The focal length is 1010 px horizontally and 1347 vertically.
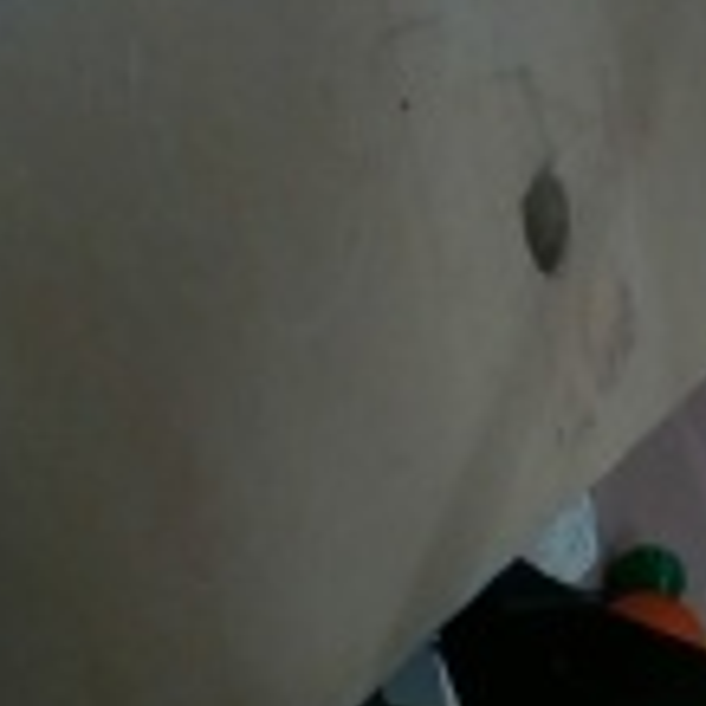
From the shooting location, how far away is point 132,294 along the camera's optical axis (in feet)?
0.229

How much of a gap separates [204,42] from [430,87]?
0.026 m

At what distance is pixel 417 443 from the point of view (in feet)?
0.299

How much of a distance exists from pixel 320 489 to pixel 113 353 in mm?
21

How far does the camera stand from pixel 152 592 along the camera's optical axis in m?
0.070

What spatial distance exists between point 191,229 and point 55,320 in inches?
0.49

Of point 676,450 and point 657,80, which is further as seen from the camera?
point 676,450

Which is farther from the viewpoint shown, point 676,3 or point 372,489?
point 676,3

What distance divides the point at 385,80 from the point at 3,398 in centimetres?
4.1

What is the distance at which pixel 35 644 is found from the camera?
6.4 cm

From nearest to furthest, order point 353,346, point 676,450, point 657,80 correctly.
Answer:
point 353,346 → point 657,80 → point 676,450

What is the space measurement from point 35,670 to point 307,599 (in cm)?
2.4

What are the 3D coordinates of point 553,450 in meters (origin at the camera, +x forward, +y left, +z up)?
(0.106, -0.021, -0.008)

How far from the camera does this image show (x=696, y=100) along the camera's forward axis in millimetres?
131

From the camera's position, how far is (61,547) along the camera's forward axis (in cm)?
6.5

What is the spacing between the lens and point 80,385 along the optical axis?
2.62 inches

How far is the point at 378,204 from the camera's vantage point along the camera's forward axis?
3.47 inches

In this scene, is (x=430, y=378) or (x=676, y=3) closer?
(x=430, y=378)

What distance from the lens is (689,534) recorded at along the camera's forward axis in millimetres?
353

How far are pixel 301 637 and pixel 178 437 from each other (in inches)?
0.68

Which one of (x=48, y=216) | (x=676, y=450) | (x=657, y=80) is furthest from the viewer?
(x=676, y=450)

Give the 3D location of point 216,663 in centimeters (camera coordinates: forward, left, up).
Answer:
(7.4, 1.0, -1.8)

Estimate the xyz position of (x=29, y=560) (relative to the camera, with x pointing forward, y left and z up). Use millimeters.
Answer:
(63, 21, -10)
